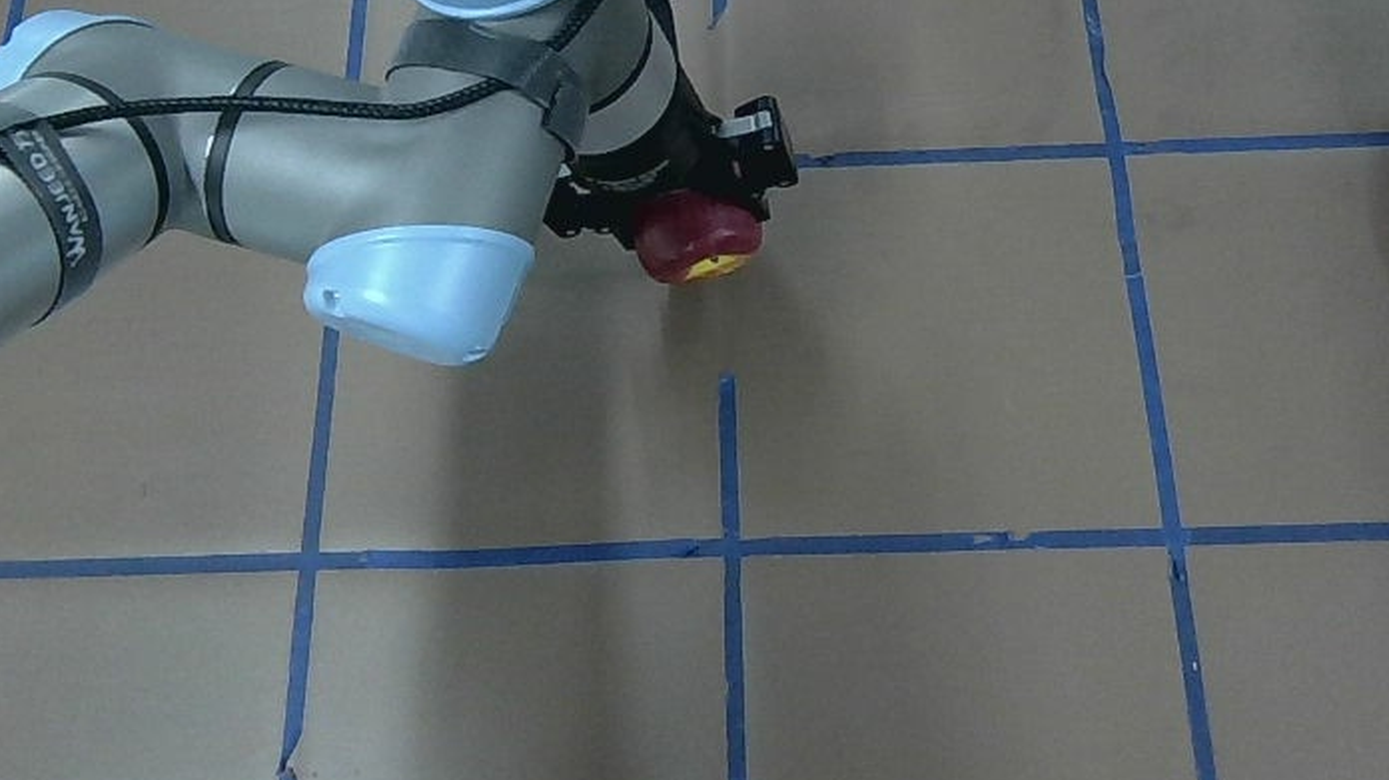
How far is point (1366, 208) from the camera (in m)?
0.846
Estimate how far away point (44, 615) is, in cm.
79.4
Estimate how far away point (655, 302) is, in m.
0.852
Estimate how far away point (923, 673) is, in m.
0.751
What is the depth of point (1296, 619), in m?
0.749
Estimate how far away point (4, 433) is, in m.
0.834
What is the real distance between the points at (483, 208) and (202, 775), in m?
0.429
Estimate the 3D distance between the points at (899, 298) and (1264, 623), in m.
0.264
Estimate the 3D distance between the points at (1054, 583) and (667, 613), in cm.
21.4
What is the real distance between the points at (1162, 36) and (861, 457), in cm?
34.3
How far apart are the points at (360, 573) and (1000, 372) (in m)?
0.387
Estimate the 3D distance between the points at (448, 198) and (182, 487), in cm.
40.8
